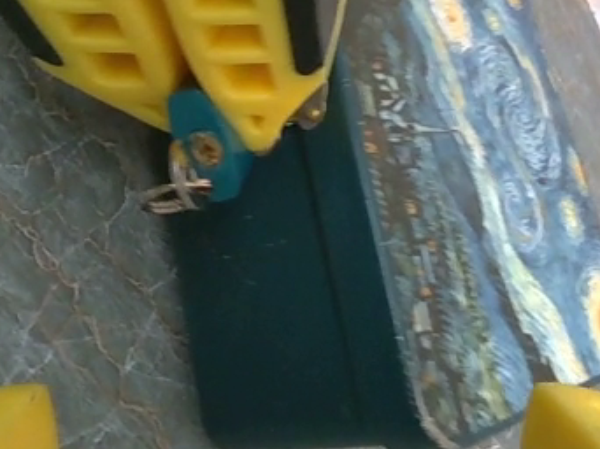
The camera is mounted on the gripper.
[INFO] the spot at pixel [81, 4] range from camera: 4.4 inches
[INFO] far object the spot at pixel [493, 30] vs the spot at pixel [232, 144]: the spot at pixel [493, 30]
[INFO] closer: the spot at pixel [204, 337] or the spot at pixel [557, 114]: the spot at pixel [204, 337]
